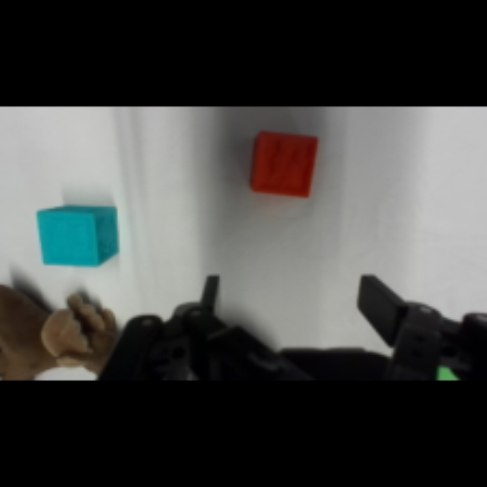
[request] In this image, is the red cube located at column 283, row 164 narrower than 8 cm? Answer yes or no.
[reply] Yes.
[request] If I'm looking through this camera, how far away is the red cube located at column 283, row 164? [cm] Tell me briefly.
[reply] Somewhere near 24.9 cm.
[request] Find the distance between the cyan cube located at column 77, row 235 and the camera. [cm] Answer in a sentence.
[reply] It's roughly 26.4 cm from the lens.
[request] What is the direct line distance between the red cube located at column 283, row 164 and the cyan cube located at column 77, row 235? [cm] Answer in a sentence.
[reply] I'd say 21.6 cm.
